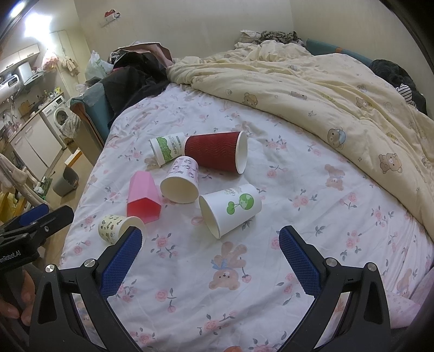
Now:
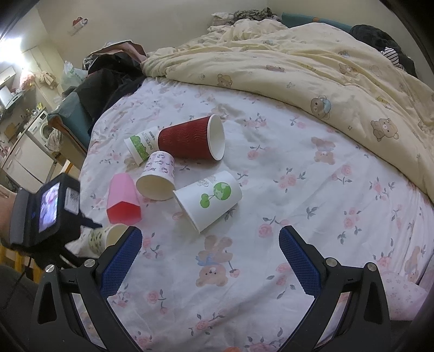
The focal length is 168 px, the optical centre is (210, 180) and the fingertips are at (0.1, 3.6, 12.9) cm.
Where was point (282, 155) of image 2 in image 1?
[298, 178]
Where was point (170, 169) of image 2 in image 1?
[196, 175]
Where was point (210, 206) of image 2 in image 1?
[234, 214]
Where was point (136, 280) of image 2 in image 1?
[146, 278]
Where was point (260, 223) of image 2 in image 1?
[273, 235]
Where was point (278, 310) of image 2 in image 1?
[283, 316]
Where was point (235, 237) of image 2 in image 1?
[250, 246]
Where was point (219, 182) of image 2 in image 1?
[244, 193]
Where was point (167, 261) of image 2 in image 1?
[181, 262]
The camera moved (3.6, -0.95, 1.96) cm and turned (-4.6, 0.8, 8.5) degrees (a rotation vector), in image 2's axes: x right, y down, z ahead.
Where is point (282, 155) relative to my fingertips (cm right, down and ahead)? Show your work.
In image 1: (298, 178)
Lens distortion: too large to triangulate
Depth: about 28.0 cm
Right of the camera: about 13.1 cm
Down from the camera: about -4.5 cm
From the fingertips = (right, down, depth) - fingertips = (13.1, -4.5, 28.0) - (0.1, 3.6, 12.9) = (13.0, -8.1, 15.1) cm
Between the fingers? no
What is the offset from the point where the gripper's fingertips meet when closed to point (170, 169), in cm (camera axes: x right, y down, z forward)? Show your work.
In image 1: (196, 175)
Lens distortion: small
Without the rotation = (196, 175) rotated by (4.6, -0.8, -8.5) degrees = (192, 164)
Shift in x = 192 - 170 = 22 px
Pixels from centre = 192 - 210 = -18 px
Depth = (focal length * move right - pixels from centre * move ahead) / shift = (168 * 3.6 - (-18) * 1.96) / 22 = (604.8 - (-35.28)) / 22 = 640.08 / 22 = 29.1 cm
Right of the camera = (x - centre x) * depth / focal length = (170 - 210) * 29.1 / 168 = -6.9 cm
Down from the camera = (y - centre y) * depth / focal length = (169 - 180) * 29.1 / 168 = -1.9 cm
From the fingertips = (right, down, depth) - fingertips = (-6.9, -1.9, 29.1) - (0.1, 3.6, 12.9) = (-7.0, -5.5, 16.2) cm
Between the fingers? no
